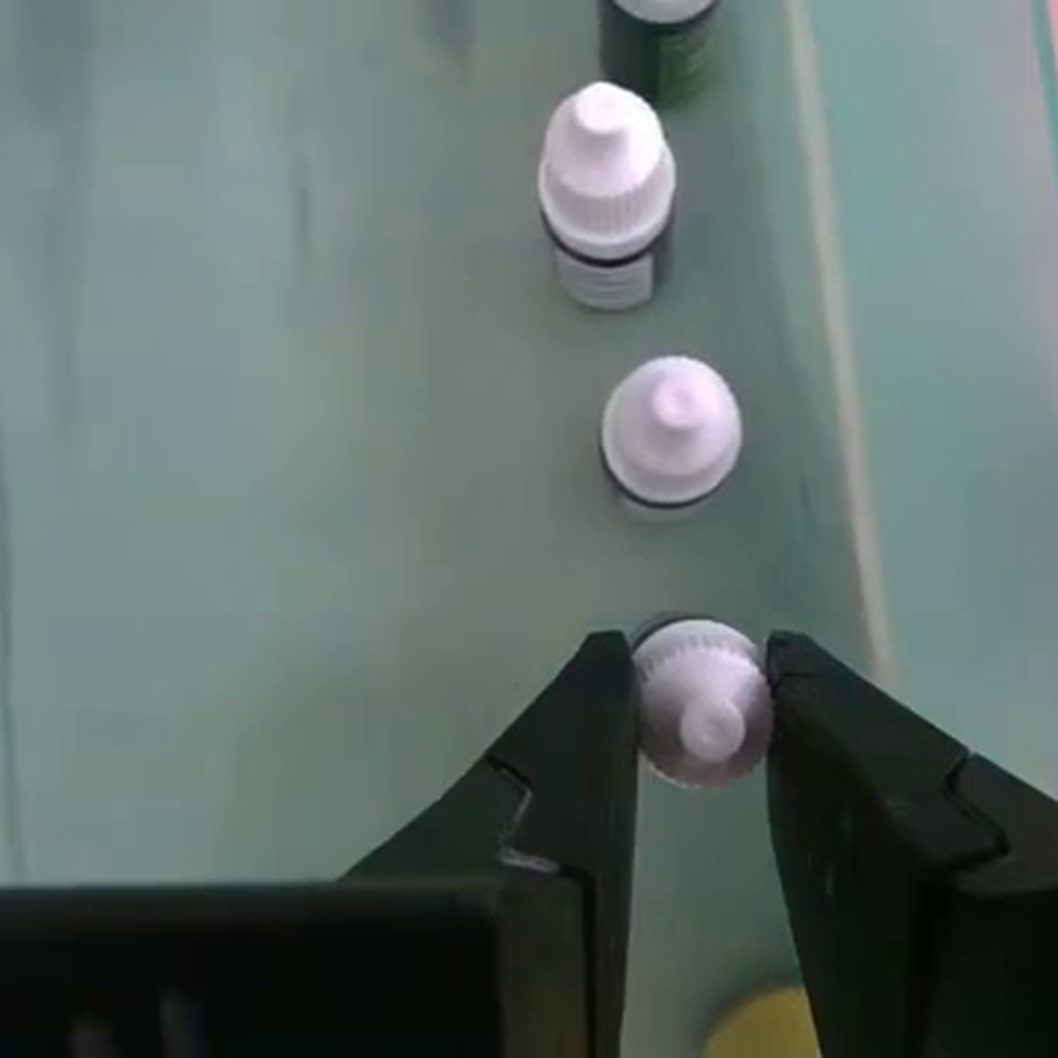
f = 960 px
Does moving the green tray at (233, 545) to the image centre require increasing its x-coordinate?
yes
In normalised coordinates running from -1 at the left edge to +1 at the right edge, is the green tray at (233, 545)'s horizontal coordinate positive or negative?
negative
